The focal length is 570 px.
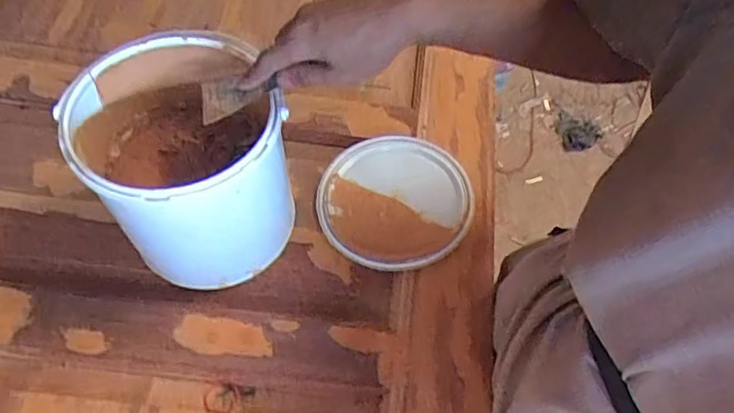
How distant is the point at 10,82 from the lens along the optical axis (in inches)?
30.13

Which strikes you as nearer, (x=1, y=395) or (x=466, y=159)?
(x=1, y=395)

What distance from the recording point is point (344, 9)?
43.9 cm

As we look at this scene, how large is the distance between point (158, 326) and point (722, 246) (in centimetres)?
50.7

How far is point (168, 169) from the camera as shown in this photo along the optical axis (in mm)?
573

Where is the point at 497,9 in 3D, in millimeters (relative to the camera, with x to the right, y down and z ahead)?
(102, -154, 436)

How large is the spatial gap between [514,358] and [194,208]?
12.10 inches

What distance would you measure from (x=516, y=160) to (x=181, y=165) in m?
1.46

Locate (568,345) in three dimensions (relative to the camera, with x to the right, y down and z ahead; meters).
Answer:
(0.154, 0.107, 0.427)

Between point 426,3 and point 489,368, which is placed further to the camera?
point 489,368

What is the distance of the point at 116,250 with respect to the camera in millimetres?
628

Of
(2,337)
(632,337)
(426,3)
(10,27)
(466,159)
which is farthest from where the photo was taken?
(10,27)

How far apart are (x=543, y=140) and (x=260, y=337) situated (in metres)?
1.57

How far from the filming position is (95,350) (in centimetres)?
57.8

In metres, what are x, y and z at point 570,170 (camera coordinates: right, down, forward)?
(0.684, -0.123, 1.875)

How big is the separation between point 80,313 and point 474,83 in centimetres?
54.5

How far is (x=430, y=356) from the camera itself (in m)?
0.57

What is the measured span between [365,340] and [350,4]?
1.067 feet

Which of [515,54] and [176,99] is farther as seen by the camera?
[176,99]

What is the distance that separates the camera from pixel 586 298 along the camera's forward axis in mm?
369

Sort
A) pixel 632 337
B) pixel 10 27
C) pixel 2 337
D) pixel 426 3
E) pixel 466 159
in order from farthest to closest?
pixel 10 27 > pixel 466 159 > pixel 2 337 > pixel 426 3 > pixel 632 337

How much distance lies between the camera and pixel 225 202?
0.48 meters

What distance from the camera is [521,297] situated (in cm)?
52.2
